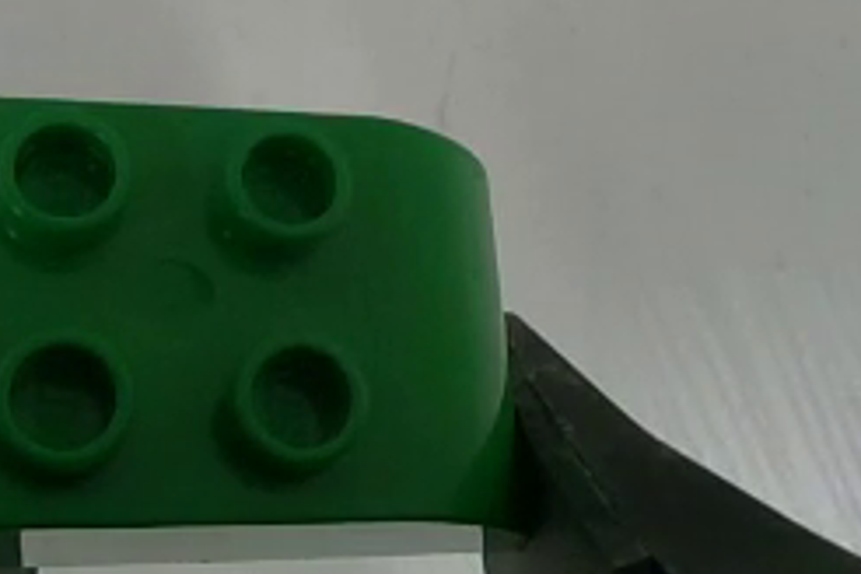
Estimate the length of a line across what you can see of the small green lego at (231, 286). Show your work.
Actual size: about 3.1 cm
Edges: (231, 113), (231, 526)
Size in the image = 526 - 113 = 413 px
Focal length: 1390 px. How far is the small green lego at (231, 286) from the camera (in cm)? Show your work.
Depth = focal length * actual size / size in the image = 1390 * 3.1 / 413 = 10.4 cm
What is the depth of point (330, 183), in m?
0.106
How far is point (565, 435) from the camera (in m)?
0.105
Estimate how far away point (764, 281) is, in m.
0.306
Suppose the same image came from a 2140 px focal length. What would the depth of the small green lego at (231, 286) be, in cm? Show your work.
Depth = focal length * actual size / size in the image = 2140 * 3.1 / 413 = 16.1 cm
